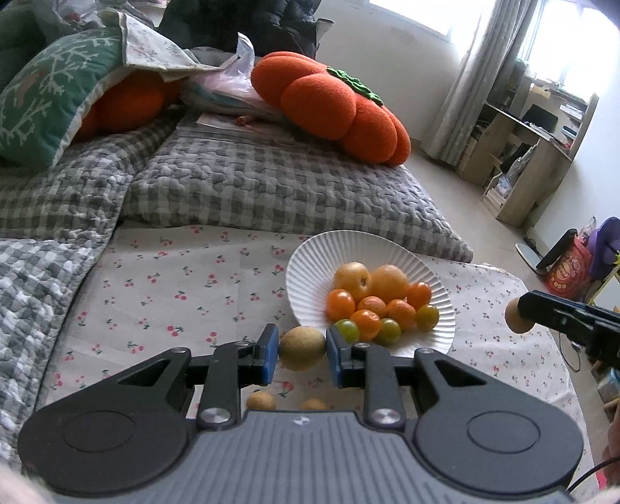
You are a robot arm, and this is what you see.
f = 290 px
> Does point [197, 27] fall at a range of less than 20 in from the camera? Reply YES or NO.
NO
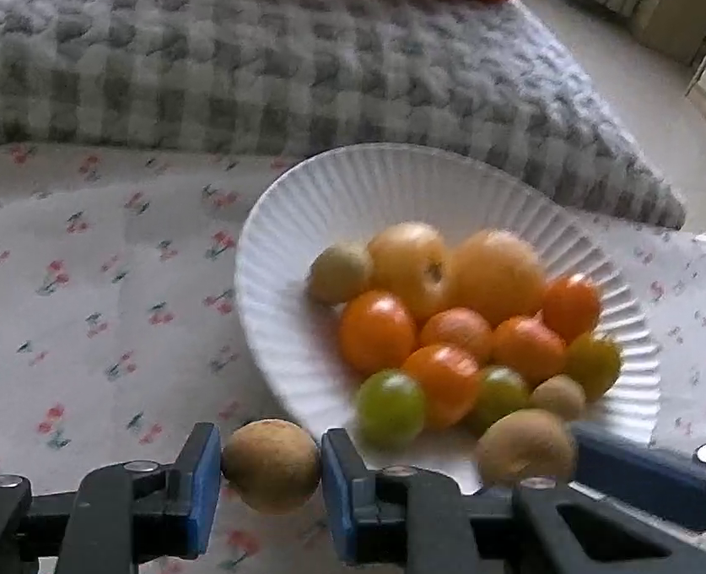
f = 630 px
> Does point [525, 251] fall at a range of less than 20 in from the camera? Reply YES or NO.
YES
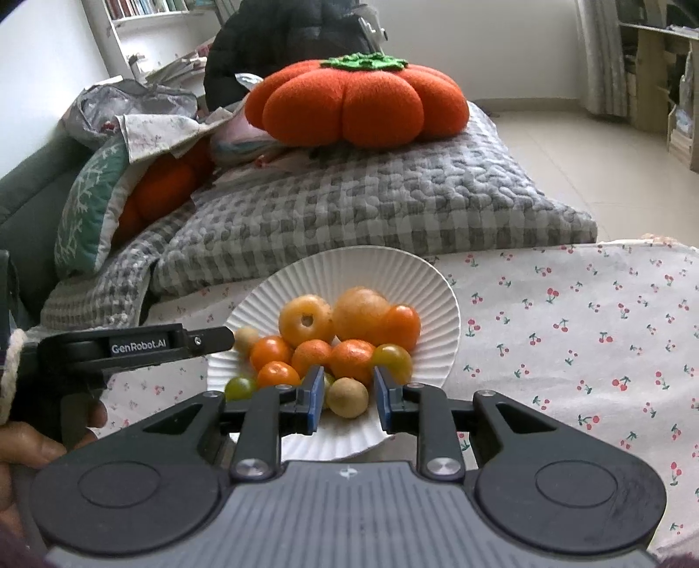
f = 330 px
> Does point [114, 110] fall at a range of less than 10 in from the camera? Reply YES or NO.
NO
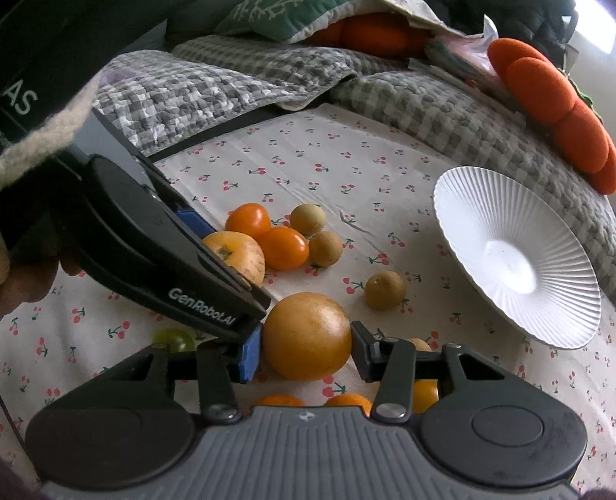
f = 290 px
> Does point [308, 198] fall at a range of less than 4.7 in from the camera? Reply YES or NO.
NO
